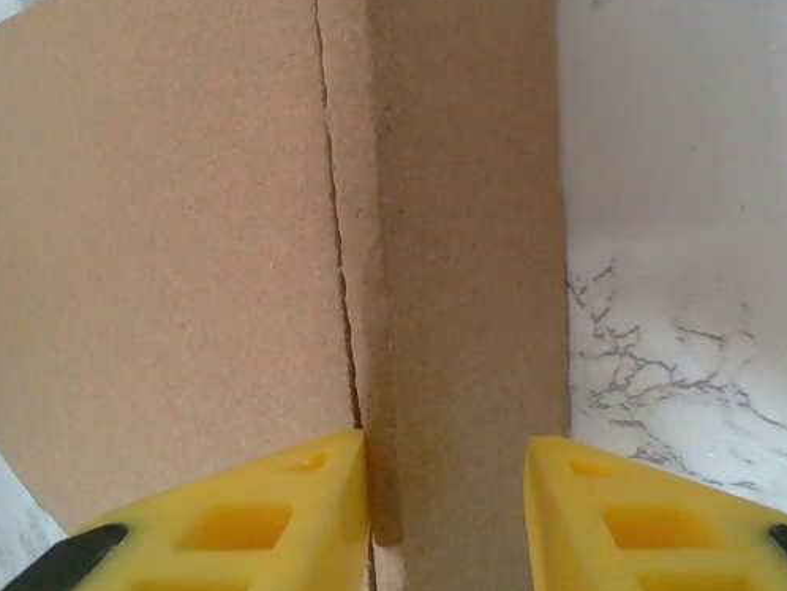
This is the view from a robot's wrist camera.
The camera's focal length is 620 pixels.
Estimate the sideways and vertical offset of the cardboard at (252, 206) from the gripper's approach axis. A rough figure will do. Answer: Left 3 centimeters; up 3 centimeters
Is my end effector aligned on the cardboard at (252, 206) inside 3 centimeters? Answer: No
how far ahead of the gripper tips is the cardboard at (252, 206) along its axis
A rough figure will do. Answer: Approximately 2 centimeters
